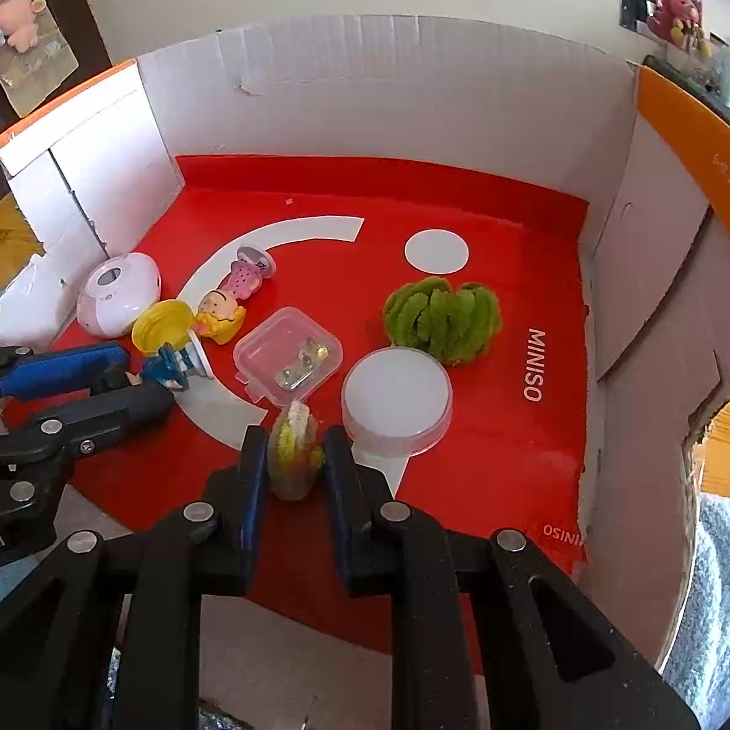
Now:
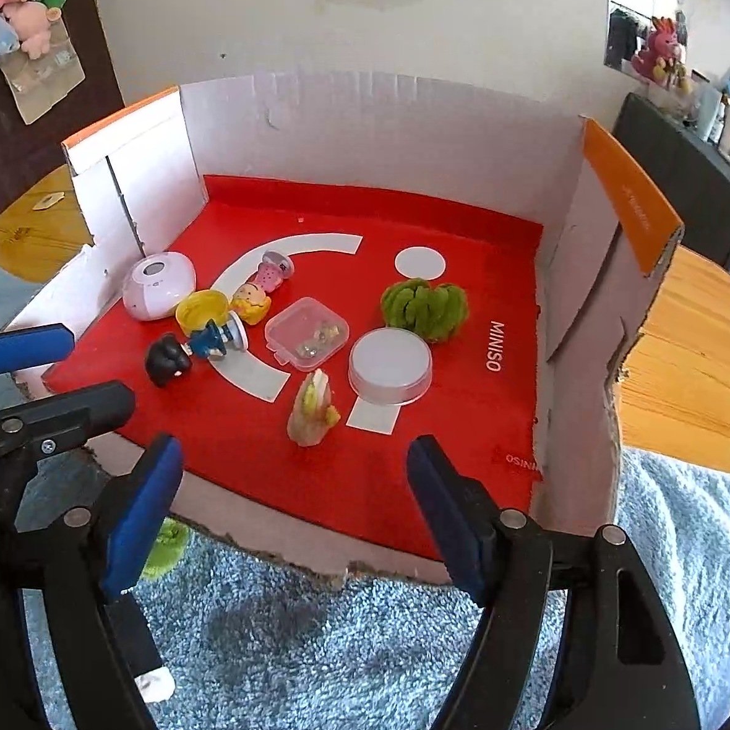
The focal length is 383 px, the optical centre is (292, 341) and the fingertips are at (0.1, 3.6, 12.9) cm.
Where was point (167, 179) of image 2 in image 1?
[127, 167]
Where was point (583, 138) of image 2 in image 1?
[637, 91]
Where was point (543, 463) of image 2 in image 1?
[587, 526]
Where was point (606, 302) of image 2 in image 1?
[688, 318]
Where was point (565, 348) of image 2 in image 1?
[623, 367]
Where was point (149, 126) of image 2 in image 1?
[99, 108]
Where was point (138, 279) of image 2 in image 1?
[91, 291]
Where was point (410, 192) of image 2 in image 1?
[422, 161]
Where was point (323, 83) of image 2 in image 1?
[300, 34]
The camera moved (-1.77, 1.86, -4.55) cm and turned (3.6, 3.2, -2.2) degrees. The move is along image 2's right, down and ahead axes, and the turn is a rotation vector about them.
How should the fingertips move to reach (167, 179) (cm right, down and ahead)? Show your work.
In image 1: (127, 167)
Lens distortion: too large to triangulate
Depth ≈ 25.4 cm
Right of the camera ≈ -9.2 cm
Down from the camera ≈ -11.9 cm
Offset = (right, down, depth) − fingertips = (-9.2, -11.9, 25.4) − (0.1, 3.6, 12.9) = (-9.3, -15.5, 12.5) cm
Would the fingertips close on that exact spot? no
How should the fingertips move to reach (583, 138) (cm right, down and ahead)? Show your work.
In image 1: (637, 91)
Lens distortion: too large to triangulate
Depth ≈ 14.2 cm
Right of the camera ≈ 16.1 cm
Down from the camera ≈ -11.2 cm
Offset = (right, down, depth) − fingertips = (16.1, -11.2, 14.2) − (0.1, 3.6, 12.9) = (16.0, -14.8, 1.3) cm
Would the fingertips close on that exact spot? no
